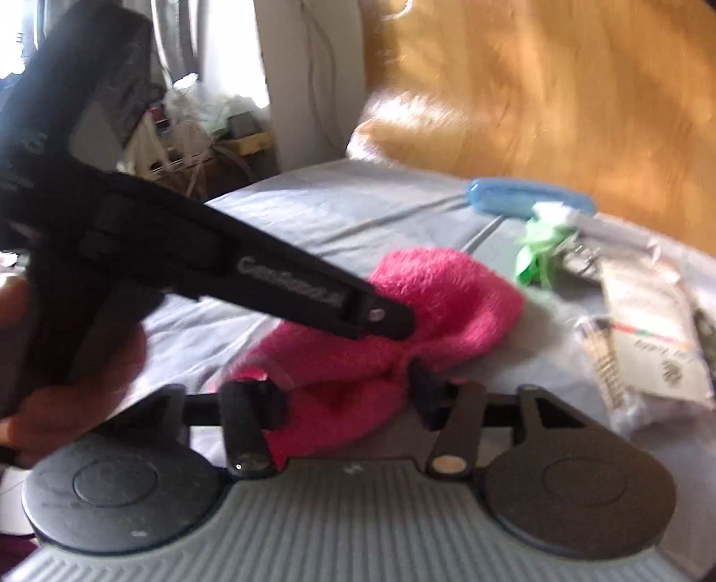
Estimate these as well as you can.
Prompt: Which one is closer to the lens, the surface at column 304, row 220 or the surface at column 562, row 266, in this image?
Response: the surface at column 562, row 266

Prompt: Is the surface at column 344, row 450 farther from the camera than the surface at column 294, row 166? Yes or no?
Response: no

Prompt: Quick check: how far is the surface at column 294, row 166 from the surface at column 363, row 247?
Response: about 51 cm

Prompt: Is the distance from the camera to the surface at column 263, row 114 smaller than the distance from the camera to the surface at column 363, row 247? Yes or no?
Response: no

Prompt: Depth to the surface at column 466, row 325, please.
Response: about 17 cm

